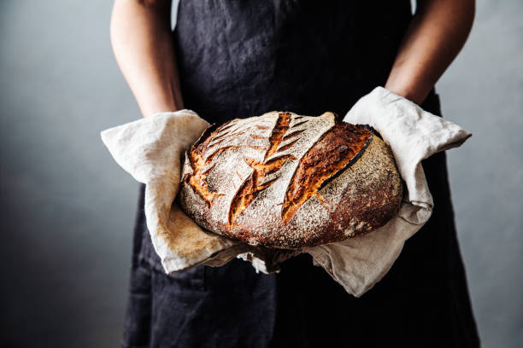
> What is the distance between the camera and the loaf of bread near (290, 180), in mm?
643 mm
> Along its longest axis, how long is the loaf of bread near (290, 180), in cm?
27.0 cm
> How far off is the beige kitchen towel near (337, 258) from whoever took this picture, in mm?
725 mm
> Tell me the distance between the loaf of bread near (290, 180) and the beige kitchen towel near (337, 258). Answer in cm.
15.3 cm
